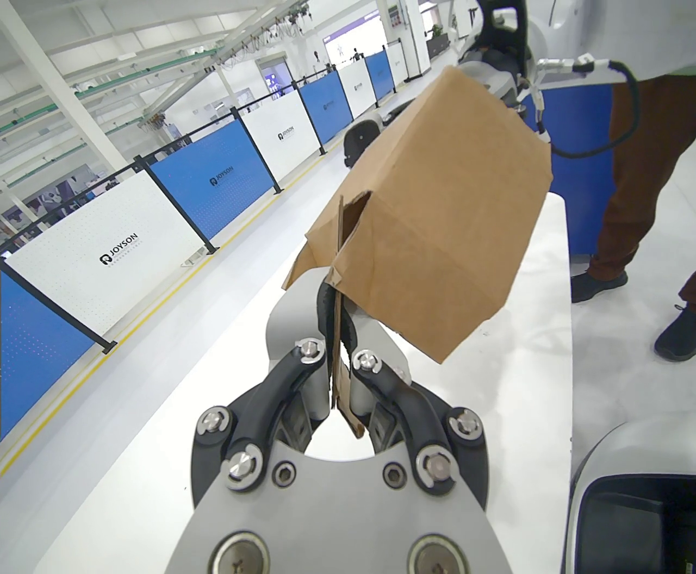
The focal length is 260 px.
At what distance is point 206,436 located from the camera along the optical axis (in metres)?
0.067

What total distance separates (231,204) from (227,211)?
0.101 meters

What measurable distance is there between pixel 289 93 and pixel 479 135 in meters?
4.638

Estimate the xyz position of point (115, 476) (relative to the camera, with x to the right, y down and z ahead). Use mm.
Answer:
(-365, 300, 394)

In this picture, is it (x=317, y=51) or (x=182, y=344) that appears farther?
(x=317, y=51)

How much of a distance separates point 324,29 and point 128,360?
272.24 inches

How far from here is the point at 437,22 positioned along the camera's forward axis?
529.8cm

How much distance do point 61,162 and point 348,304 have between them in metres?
4.947

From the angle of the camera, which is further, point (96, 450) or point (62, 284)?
point (62, 284)

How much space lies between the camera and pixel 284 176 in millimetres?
3785

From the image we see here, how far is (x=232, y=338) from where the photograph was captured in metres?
0.550

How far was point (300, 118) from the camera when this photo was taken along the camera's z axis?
12.707 ft

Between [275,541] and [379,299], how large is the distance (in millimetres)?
82

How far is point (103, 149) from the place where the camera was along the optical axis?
2427 mm

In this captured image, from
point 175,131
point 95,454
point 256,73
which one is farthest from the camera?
point 256,73

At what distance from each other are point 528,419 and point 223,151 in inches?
143.00

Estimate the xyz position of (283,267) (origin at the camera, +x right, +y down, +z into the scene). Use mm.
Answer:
(-143, -67, 686)

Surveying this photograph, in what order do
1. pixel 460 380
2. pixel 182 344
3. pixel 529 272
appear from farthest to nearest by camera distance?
pixel 182 344 > pixel 529 272 > pixel 460 380

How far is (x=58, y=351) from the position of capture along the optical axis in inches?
76.18

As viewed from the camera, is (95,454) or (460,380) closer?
(460,380)

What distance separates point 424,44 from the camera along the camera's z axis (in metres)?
5.231

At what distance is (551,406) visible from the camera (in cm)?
25.5

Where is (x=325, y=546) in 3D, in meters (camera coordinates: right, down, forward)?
(-0.002, 0.050, 0.048)
